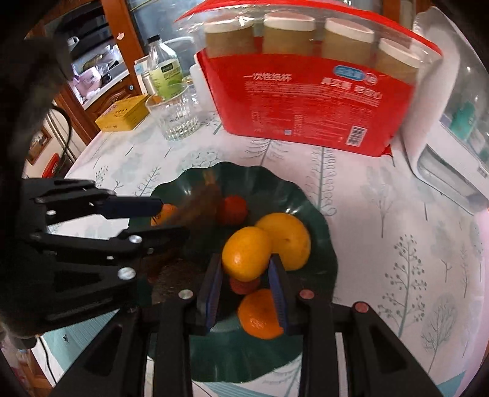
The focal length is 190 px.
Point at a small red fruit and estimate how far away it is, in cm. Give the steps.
Pixel: (241, 285)
Edge pixels: (229, 285), (258, 287)
Apparent size = sqrt((258 - 229)^2 + (287 - 285)^2) = 29 px
Real size ≈ 2.5 cm
Depth = focal length * real size / apparent size = 190 * 2.5 / 29 = 16.4 cm
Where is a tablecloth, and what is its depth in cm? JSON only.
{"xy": [397, 244], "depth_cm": 17.3}
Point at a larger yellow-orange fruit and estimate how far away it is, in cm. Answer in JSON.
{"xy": [287, 238], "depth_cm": 14.5}
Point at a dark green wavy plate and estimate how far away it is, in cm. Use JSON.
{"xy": [322, 249], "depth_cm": 16.6}
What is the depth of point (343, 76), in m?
0.14
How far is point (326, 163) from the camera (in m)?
0.24
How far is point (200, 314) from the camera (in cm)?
7.0
